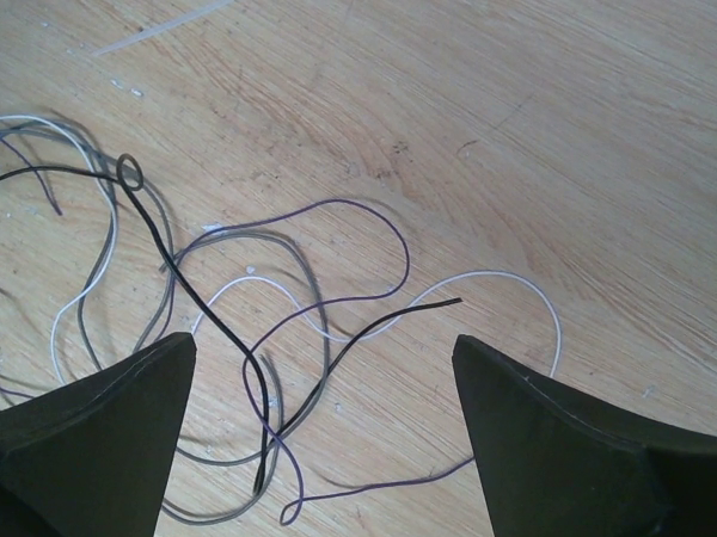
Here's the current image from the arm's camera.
**depth from camera for the faint pale straight strip
Use centimeters. Roughly is fine. Say it as you would aloud.**
thirty-one centimetres

**In this picture, the faint pale straight strip is left of the gripper or right?**
left

